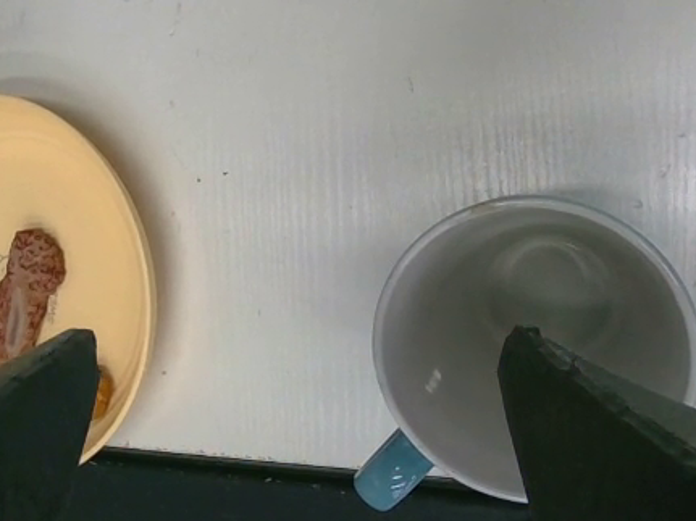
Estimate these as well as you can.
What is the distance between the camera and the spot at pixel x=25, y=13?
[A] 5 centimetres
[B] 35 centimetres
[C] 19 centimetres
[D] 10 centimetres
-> B
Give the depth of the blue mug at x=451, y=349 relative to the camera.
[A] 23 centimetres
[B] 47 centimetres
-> A
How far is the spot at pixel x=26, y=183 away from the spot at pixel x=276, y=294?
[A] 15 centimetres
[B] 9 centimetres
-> A
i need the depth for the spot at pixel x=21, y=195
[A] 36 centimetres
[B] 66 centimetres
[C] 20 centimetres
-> A
